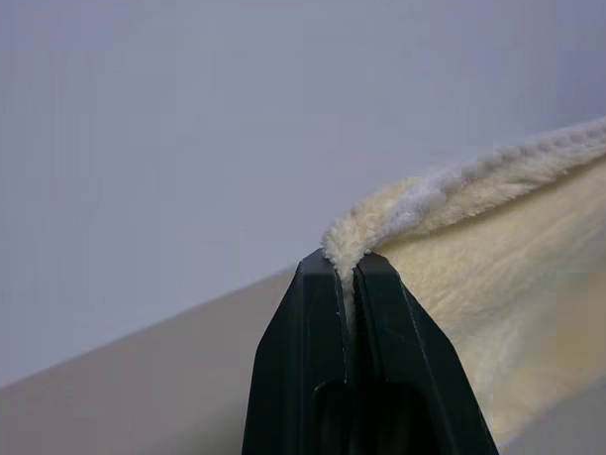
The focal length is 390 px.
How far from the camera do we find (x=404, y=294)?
74mm

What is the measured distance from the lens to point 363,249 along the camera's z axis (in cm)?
8.7

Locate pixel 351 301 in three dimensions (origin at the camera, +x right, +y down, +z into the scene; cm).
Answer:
(1.0, 1.5, 7.8)

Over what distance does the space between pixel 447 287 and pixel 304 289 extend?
4.5 centimetres

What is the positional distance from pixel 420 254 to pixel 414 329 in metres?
0.039

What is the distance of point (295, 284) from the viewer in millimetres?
78

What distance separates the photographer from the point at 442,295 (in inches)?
3.89

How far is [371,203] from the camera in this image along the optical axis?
0.322 feet

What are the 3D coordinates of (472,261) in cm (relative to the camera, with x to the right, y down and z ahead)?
(4.8, 0.9, 11.0)

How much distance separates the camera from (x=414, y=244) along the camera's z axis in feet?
0.333

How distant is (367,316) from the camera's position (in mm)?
69

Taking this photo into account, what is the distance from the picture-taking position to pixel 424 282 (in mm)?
94

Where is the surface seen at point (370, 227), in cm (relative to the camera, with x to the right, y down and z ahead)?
(1.6, 0.0, 9.2)

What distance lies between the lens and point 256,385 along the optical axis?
6.2 centimetres
